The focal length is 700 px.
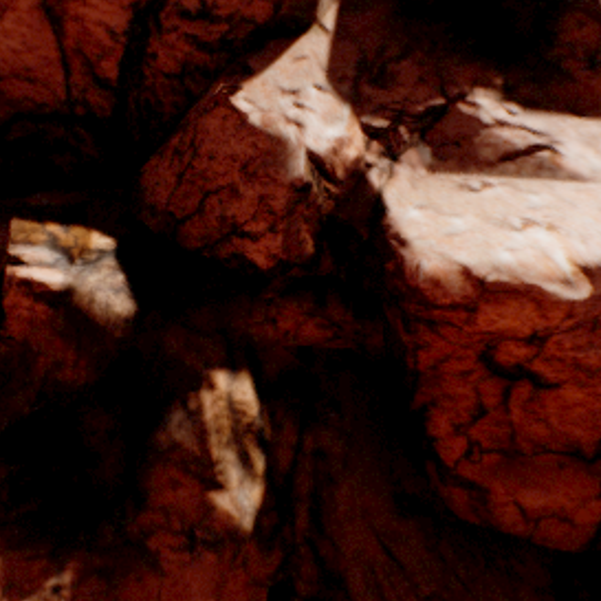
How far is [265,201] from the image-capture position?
1555 centimetres

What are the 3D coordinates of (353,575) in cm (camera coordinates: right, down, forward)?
(95, 521, 1398)

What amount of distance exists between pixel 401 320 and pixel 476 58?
835cm

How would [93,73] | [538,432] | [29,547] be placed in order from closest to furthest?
[29,547], [538,432], [93,73]

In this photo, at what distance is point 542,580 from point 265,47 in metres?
13.8

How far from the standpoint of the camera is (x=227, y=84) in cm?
1682

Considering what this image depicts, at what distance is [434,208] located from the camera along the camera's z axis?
630 inches

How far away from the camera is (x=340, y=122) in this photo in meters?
16.7

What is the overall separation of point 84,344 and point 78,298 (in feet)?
3.14

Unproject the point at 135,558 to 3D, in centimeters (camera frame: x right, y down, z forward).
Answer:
(-318, 484, 1350)

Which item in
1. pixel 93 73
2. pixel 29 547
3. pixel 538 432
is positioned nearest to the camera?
pixel 29 547

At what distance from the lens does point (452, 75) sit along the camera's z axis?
18499 millimetres

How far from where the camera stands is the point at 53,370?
14403mm

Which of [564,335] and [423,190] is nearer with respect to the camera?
[564,335]

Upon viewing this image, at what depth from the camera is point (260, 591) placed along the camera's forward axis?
1345cm

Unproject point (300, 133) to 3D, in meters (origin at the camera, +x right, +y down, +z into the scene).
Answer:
(-0.04, -3.78, 15.57)

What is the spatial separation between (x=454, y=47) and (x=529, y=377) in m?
9.39

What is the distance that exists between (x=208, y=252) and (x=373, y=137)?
4.88 metres

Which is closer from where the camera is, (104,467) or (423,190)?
(104,467)

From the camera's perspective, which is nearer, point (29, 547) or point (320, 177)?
point (29, 547)

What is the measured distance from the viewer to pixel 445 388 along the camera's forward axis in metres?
15.4

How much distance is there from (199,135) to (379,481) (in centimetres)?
885

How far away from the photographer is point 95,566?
13384mm
